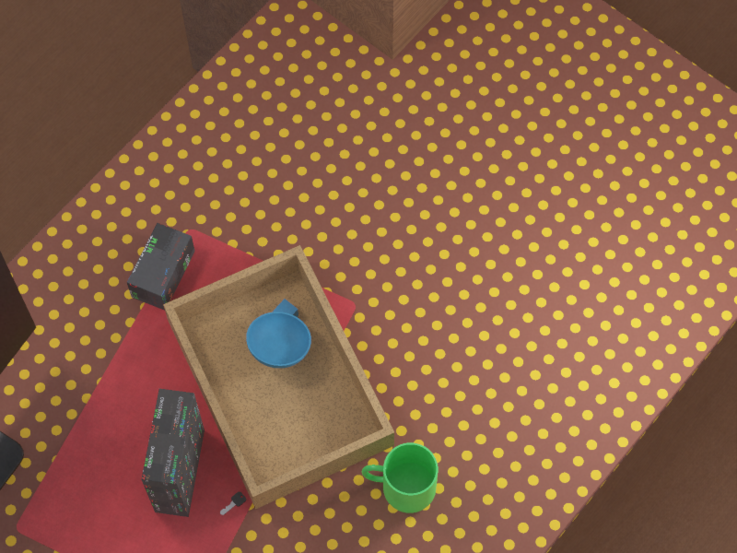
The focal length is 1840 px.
A grasp on the bowl requires a jaw opening of about 11 centimeters.
To fit around the mug, the fingers should spread 10 centimeters.
A grasp on the box at [160, 266] requires a jaw opening of about 8 centimeters.
In the real world, the longest dimension of the box at [160, 266] is about 14 centimeters.
Between the bowl at [278, 339] and the mug at [407, 476], the distance is 33 centimeters.
